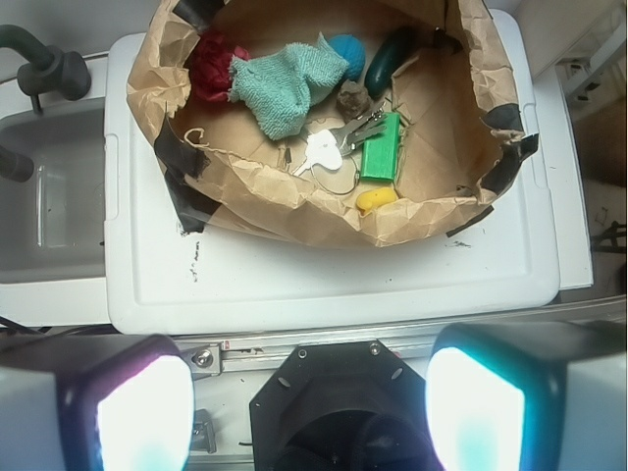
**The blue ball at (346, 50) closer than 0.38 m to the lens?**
Yes

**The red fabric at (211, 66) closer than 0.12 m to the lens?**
No

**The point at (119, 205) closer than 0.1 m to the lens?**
No

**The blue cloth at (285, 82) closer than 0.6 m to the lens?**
Yes

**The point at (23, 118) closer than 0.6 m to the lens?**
Yes

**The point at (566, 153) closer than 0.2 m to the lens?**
No

